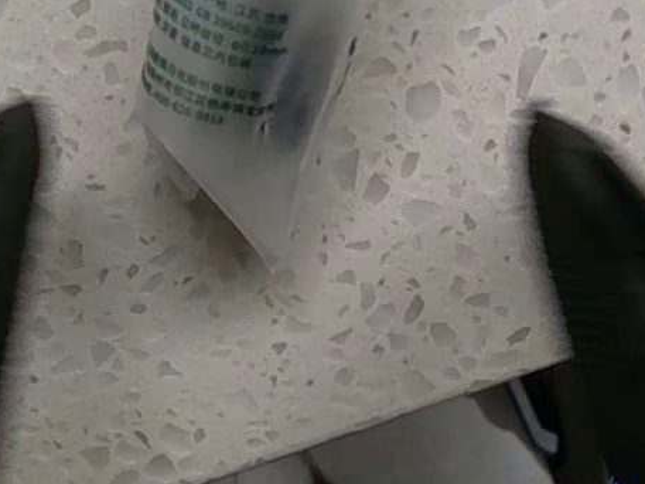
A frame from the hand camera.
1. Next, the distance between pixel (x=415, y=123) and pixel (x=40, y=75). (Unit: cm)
6cm
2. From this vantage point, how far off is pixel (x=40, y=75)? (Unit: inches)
5in
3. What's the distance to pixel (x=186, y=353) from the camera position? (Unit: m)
0.15m
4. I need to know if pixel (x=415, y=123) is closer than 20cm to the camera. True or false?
true
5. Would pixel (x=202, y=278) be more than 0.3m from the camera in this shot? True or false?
false
